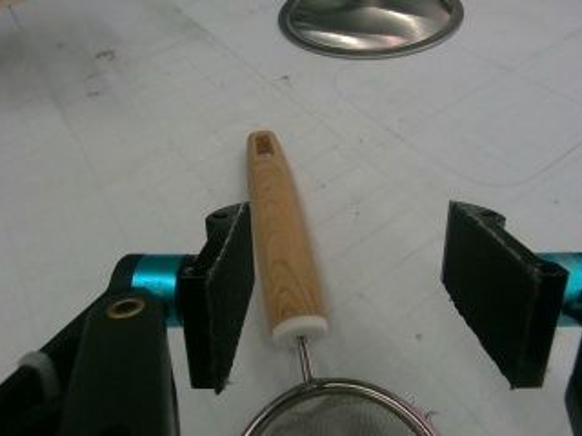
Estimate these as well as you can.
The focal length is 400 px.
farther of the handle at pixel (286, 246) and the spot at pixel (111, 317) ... handle at pixel (286, 246)
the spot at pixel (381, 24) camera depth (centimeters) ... 29.2
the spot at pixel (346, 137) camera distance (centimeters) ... 22.6
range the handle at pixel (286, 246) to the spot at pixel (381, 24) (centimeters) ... 21.7
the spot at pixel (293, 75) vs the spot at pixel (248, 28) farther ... spot at pixel (248, 28)
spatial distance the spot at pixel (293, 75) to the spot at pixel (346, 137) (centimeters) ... 7.6
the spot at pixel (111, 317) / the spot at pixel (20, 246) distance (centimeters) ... 17.8
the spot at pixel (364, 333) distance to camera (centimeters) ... 15.2
